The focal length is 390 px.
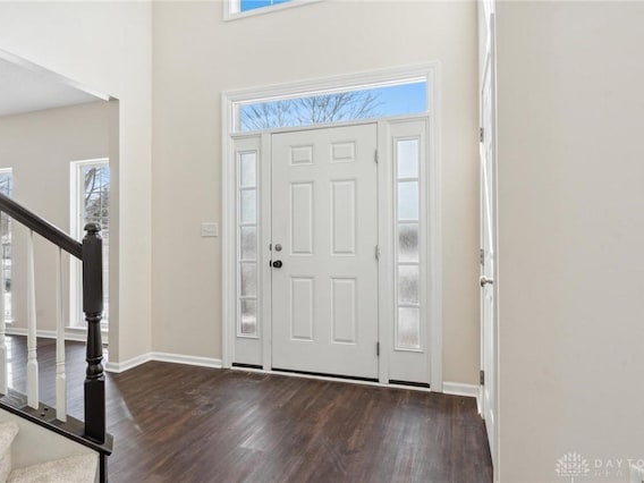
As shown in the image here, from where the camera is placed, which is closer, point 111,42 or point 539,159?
point 539,159

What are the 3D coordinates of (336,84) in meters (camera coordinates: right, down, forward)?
(0.12, -1.33, 3.27)

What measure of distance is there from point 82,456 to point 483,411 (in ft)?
7.29

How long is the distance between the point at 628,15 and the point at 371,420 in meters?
2.33

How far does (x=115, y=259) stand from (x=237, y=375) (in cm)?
152

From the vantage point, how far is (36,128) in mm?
4877

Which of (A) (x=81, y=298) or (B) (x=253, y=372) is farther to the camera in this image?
(A) (x=81, y=298)

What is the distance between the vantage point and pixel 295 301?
337 cm

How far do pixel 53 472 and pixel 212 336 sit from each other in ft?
6.33

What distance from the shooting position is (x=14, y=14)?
264 centimetres

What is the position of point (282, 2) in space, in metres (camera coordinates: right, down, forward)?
(-0.35, -2.15, 3.47)

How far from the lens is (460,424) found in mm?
2406

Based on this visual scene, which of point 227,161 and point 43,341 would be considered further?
point 43,341

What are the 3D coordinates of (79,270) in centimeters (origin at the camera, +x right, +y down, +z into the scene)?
(-301, 36, 477)

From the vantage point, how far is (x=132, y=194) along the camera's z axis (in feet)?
11.8

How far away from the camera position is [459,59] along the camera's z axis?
2943 millimetres

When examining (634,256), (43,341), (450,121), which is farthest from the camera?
(43,341)

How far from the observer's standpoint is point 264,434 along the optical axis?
2.26m

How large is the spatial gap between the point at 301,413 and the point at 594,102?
2.30 metres

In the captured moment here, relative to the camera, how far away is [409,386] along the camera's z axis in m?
3.03

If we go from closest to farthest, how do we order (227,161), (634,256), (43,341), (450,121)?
(634,256) < (450,121) < (227,161) < (43,341)

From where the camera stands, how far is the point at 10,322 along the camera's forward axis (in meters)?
4.98

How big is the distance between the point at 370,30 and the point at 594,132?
235 centimetres
